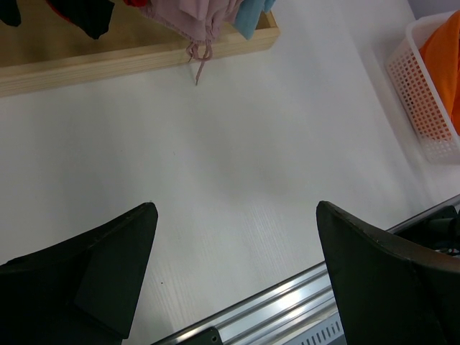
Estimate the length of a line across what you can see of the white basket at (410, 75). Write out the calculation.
Real size: about 30.0 cm
Opposite edges: (418, 19), (425, 154)
Apparent size = sqrt((425 - 418)^2 + (154 - 19)^2) = 135 px
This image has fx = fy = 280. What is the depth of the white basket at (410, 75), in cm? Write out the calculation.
Depth = focal length * real size / apparent size = 280 * 30.0 / 135 = 62.2 cm
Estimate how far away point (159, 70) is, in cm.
50.8
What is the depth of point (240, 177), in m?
0.516
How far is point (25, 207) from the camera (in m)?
0.406
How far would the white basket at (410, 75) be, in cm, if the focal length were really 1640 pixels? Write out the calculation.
Depth = focal length * real size / apparent size = 1640 * 30.0 / 135 = 364.4 cm
